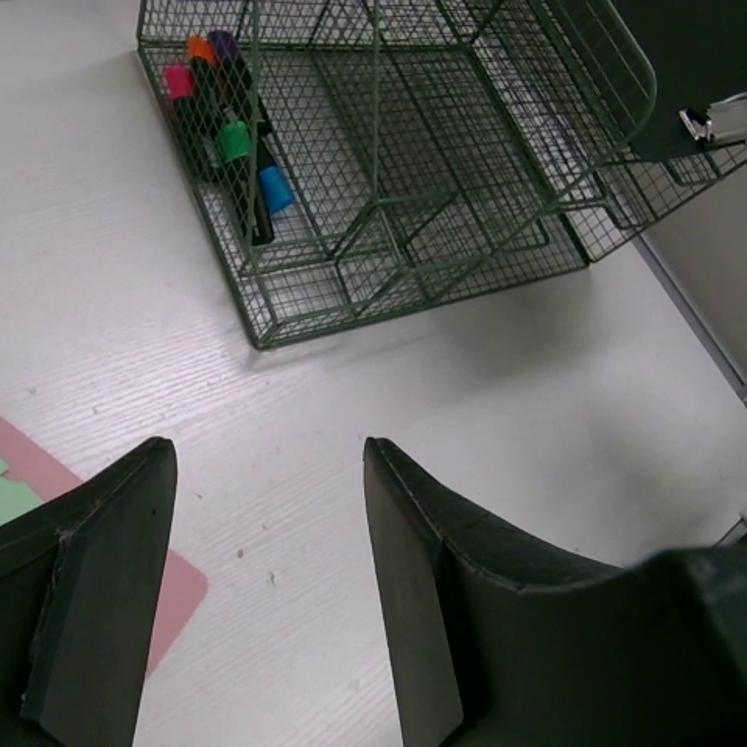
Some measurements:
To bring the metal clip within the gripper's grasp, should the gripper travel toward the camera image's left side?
No
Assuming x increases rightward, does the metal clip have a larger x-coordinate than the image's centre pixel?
Yes
